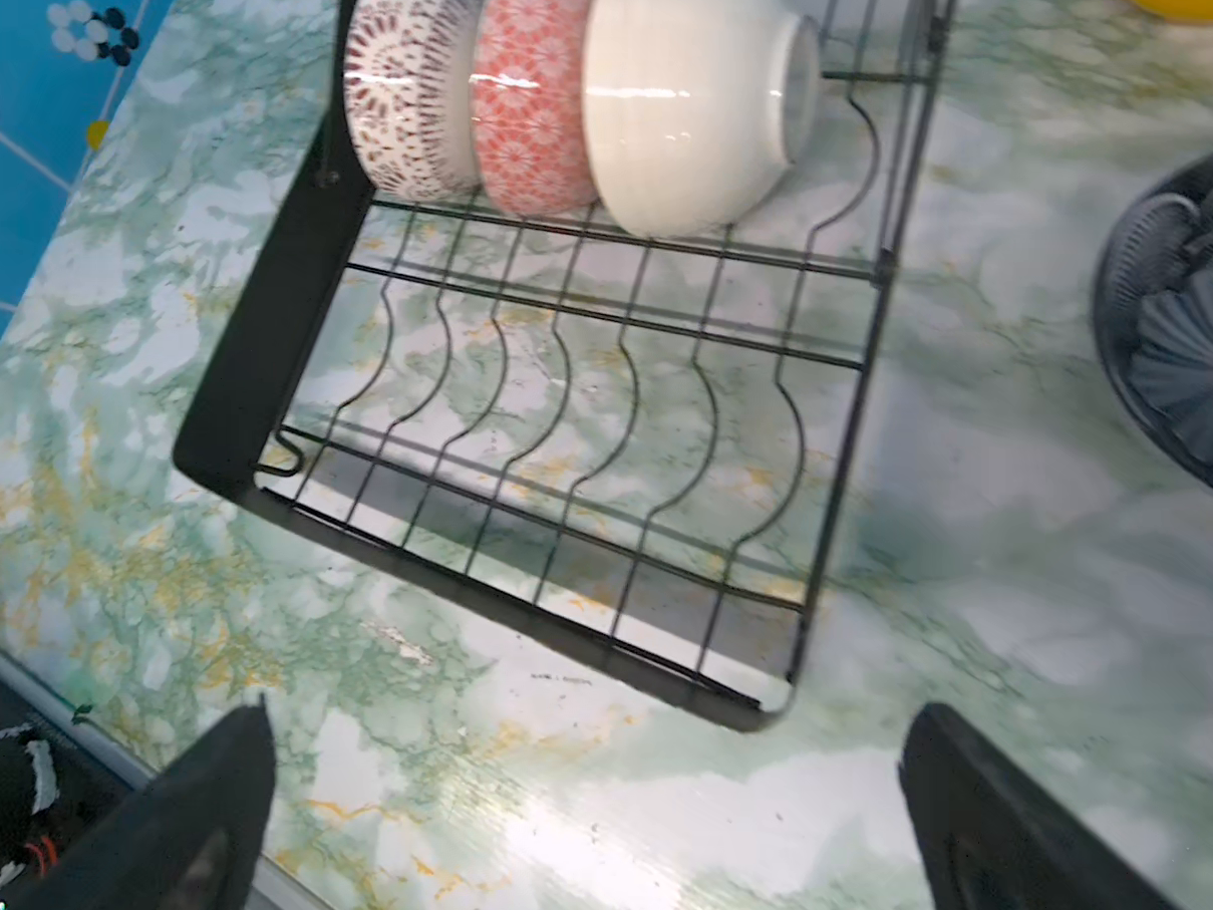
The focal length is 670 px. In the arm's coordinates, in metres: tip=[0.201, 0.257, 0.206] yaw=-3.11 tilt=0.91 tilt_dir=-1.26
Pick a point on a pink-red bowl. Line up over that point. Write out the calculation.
Pink-red bowl: pixel (528, 62)
Where the gripper would land: (731, 700)
Offset right in the picture ~ -0.047 m
Offset up in the picture ~ 0.212 m
Picture right, in the arm's axes = (cos(yaw), sin(yaw)) = (cos(-3.11), sin(-3.11)) = (-1.000, -0.032)
Picture up, in the arm's axes = (-sin(yaw), cos(yaw)) = (0.032, -1.000)
Move = offset right * picture right + offset up * picture up = -0.047 * (-1.000, -0.032) + 0.212 * (0.032, -1.000) = (0.054, -0.210) m
Goal = tip + move = (0.201, 0.257) + (0.054, -0.210) = (0.255, 0.047) m
Length of the move = sqrt(0.054**2 + (-0.210)**2) = 0.217 m
Lined up before the move (within 0.02 m)? 0.217 >= 0.02, so no
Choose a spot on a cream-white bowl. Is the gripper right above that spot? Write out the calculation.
Cream-white bowl: pixel (702, 41)
Where the gripper would land: (731, 700)
Offset right in the picture ~ 0.019 m (measured in the arm's xy plane; from this camera angle, the point appears left of the landing spot)
Offset up in the picture ~ 0.198 m
Picture right, in the arm's axes = (cos(yaw), sin(yaw)) = (cos(-3.11), sin(-3.11)) = (-1.000, -0.032)
Picture up, in the arm's axes = (-sin(yaw), cos(yaw)) = (0.032, -1.000)
Move = offset right * picture right + offset up * picture up = 0.019 * (-1.000, -0.032) + 0.198 * (0.032, -1.000) = (-0.013, -0.199) m
Goal = tip + move = (0.201, 0.257) + (-0.013, -0.199) = (0.188, 0.058) m
Length of the move = sqrt((-0.013)**2 + (-0.199)**2) = 0.199 m
Lined up (within 0.02 m)? 0.199 >= 0.02, so no
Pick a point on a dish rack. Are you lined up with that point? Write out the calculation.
Dish rack: pixel (548, 409)
Where the gripper would land: (731, 700)
Offset right in the picture ~ -0.078 m
Offset up in the picture ~ 0.119 m
Picture right, in the arm's axes = (cos(yaw), sin(yaw)) = (cos(-3.11), sin(-3.11)) = (-1.000, -0.032)
Picture up, in the arm's axes = (-sin(yaw), cos(yaw)) = (0.032, -1.000)
Move = offset right * picture right + offset up * picture up = -0.078 * (-1.000, -0.032) + 0.119 * (0.032, -1.000) = (0.082, -0.117) m
Goal = tip + move = (0.201, 0.257) + (0.082, -0.117) = (0.283, 0.140) m
Length of the move = sqrt(0.082**2 + (-0.117)**2) = 0.143 m
Lined up (within 0.02 m)? 0.143 >= 0.02, so no
